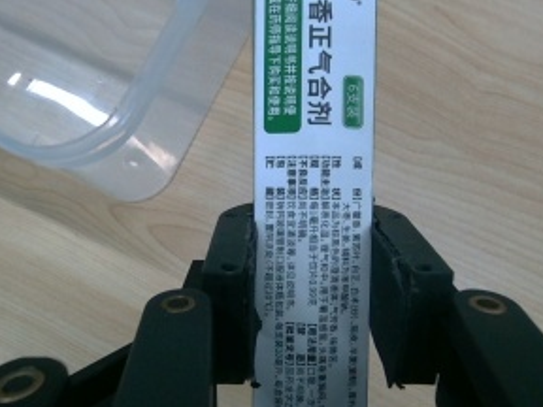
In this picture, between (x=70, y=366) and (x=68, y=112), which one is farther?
(x=68, y=112)

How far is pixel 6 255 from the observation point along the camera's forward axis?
250 mm

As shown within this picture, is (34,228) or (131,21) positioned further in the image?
(131,21)

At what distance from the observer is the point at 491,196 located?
26.1 centimetres

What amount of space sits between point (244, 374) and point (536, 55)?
0.310 metres

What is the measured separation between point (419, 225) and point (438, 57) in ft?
0.391

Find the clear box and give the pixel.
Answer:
(102, 108)

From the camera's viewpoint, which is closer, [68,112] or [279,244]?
[279,244]

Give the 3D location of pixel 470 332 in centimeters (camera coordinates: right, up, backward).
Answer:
(3.1, -2.0, -6.3)

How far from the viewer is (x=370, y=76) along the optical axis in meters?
0.093

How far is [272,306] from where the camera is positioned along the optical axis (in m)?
0.094

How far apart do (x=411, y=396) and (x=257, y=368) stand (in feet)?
0.586

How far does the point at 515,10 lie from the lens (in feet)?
0.954

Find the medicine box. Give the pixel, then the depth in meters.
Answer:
[313,127], 0.093 meters

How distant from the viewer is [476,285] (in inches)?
9.79

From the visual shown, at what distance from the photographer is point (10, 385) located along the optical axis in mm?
55

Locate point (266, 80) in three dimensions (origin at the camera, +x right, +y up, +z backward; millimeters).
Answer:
(-1, 28, -93)

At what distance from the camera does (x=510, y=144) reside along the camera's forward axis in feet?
0.881

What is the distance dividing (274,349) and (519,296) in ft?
0.711
